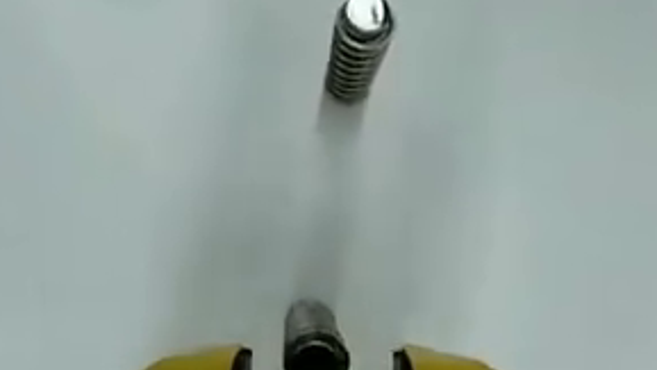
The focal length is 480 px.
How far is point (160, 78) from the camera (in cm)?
17.2
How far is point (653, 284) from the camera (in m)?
0.160
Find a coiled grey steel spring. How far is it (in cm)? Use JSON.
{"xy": [367, 19], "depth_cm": 11.6}
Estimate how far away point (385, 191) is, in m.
0.166
